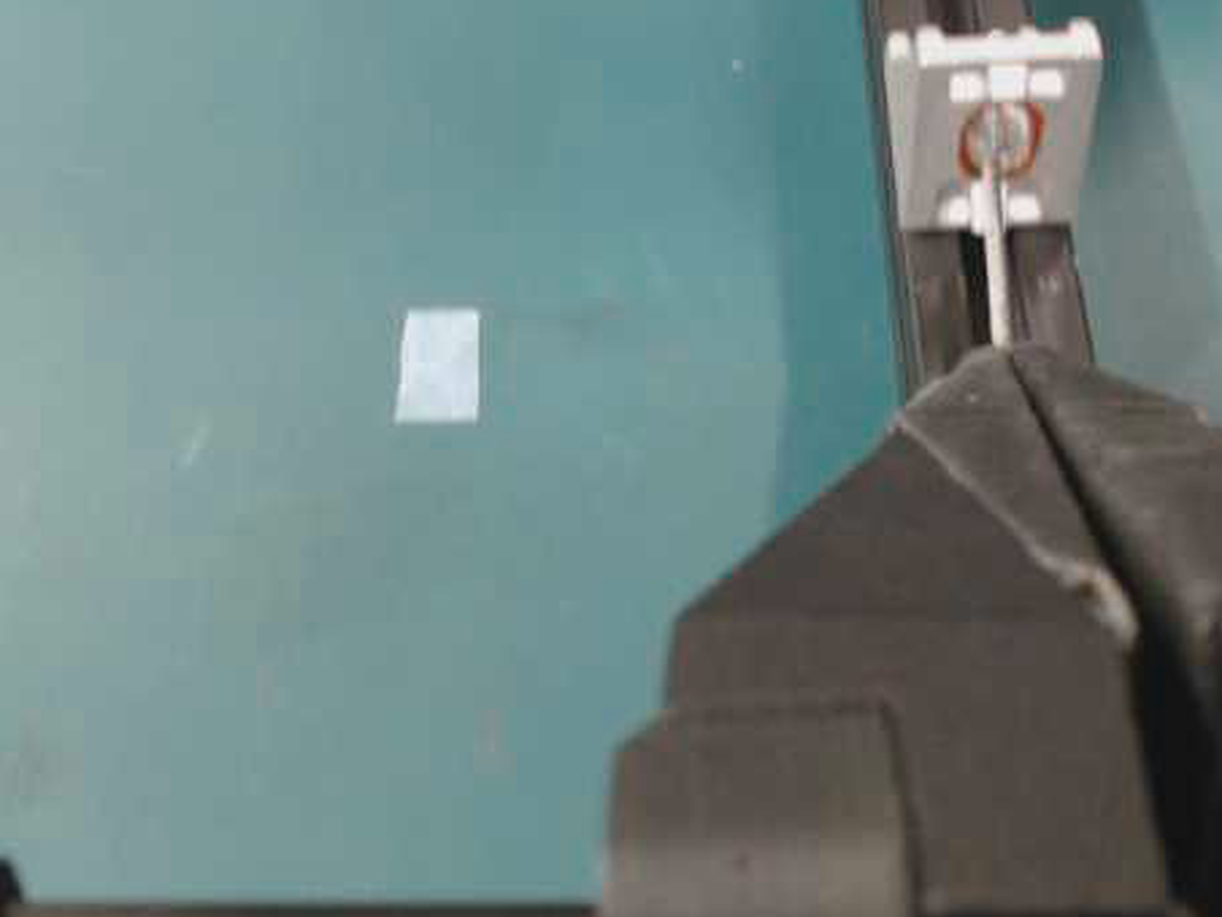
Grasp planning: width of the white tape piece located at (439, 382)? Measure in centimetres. 1.1 centimeters
